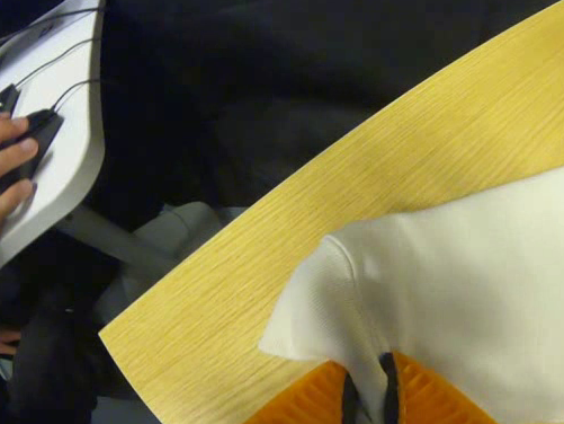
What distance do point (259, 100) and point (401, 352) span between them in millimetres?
720

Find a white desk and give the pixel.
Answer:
(70, 122)

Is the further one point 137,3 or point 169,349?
point 137,3

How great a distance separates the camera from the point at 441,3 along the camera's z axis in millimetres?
505

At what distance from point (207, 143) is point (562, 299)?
86.9cm

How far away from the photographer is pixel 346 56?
634 mm

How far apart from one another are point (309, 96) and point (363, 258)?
2.155ft

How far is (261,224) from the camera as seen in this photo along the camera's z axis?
0.647 feet

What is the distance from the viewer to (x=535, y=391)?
0.404 ft

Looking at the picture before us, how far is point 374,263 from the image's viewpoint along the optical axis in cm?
16.1

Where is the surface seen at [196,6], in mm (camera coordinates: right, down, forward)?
(-170, -381, 506)

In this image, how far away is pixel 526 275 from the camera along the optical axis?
14.7cm

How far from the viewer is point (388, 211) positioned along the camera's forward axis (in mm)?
183

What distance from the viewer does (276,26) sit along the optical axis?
56.5 centimetres

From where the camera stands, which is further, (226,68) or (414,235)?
(226,68)

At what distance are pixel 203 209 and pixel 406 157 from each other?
3.107 ft

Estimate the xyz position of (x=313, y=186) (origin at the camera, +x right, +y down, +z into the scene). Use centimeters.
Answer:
(1.7, -1.6, 19.9)

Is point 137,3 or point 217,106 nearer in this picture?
point 137,3
